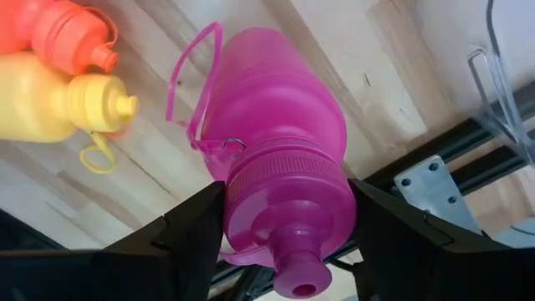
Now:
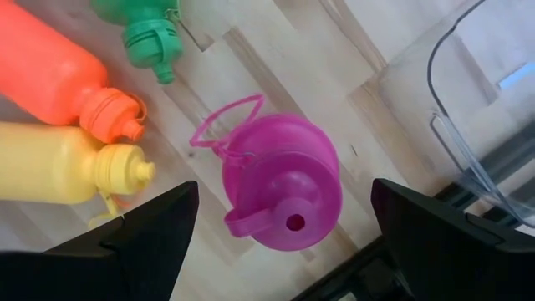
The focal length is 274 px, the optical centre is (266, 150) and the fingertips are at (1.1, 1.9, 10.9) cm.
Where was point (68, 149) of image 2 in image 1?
[29, 84]
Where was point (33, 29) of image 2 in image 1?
out of view
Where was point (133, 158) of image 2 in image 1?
[110, 92]
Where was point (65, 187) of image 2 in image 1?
[38, 126]
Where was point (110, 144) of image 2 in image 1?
[80, 75]
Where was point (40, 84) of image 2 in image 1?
out of view
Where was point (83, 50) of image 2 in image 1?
out of view
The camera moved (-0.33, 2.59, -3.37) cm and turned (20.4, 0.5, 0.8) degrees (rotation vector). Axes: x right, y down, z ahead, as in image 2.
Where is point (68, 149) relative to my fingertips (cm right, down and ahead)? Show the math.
Same point in image 1: (29, 84)
Lens distortion: small
Corrected for the turn = (29, 84) rotated by (-20.4, -0.5, -0.8) degrees = (29, 186)
Shift in x = 29 − 68 = -39 px
Pixels from centre = 29 − 266 = -237 px
Depth = (focal length × move right − pixels from centre × move ahead) ÷ shift = (274 × (-0.33) − (-237) × (-3.37)) ÷ (-39) = (-90.42 − 798.69) ÷ (-39) = -889.11 ÷ (-39) = 22.8 cm
Right of the camera ≈ -16.7 cm
Down from the camera ≈ -0.1 cm
From the fingertips = (right, down, depth) − fingertips = (-16.7, -0.1, 22.8) − (1.1, 1.9, 10.9) = (-17.8, -2.0, 11.9) cm
Between the fingers? no
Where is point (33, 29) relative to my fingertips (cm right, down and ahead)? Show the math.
Same point in image 1: out of view, so can't triangulate
Depth by eye ≈ 21.8 cm
Right of the camera ≈ -18.9 cm
Down from the camera ≈ -9.8 cm
From the fingertips = (right, down, depth) − fingertips = (-18.9, -9.8, 21.8) − (1.1, 1.9, 10.9) = (-20.0, -11.7, 10.9) cm
Between the fingers? no
